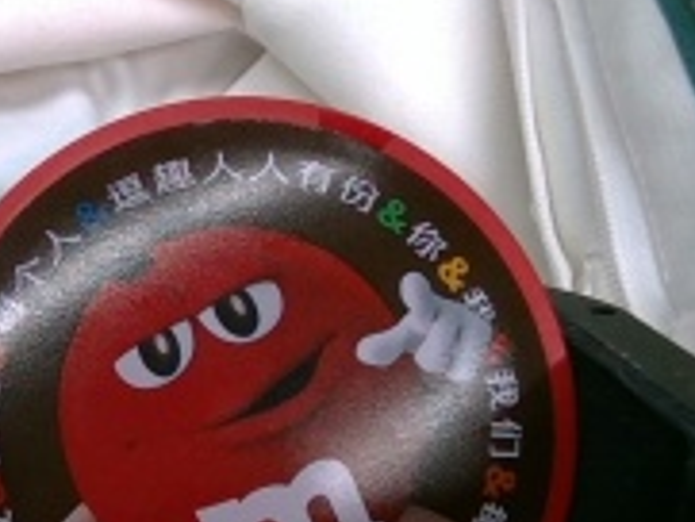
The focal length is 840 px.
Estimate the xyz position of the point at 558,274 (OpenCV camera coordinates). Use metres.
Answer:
(0.044, 0.003, 0.193)

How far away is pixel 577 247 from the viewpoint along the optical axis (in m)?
0.19

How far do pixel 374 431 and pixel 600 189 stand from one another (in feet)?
0.42

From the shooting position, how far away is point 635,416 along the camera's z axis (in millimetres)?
80

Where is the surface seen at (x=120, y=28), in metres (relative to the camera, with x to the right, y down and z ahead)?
(-0.063, -0.065, 0.230)

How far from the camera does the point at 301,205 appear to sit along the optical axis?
7.4cm

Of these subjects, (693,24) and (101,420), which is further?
(693,24)

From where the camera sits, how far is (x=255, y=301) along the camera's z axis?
7.2cm

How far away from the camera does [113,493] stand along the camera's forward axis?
68 mm

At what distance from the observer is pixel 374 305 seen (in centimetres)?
7.4

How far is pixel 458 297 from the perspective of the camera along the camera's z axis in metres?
0.08

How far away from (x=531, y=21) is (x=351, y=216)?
0.505 feet

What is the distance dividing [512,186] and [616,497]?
5.70 inches

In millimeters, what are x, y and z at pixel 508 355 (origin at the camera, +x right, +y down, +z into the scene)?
(14, 8, 77)

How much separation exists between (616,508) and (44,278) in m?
0.06

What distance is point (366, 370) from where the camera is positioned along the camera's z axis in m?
0.07

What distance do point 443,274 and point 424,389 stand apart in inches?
0.40

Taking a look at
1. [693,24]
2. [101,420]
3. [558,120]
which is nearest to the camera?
[101,420]

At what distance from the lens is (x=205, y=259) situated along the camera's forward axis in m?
0.07

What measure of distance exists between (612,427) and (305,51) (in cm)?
15.9

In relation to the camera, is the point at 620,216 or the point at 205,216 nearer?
the point at 205,216

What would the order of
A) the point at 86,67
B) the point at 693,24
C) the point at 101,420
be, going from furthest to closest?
1. the point at 86,67
2. the point at 693,24
3. the point at 101,420

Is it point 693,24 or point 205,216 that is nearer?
point 205,216
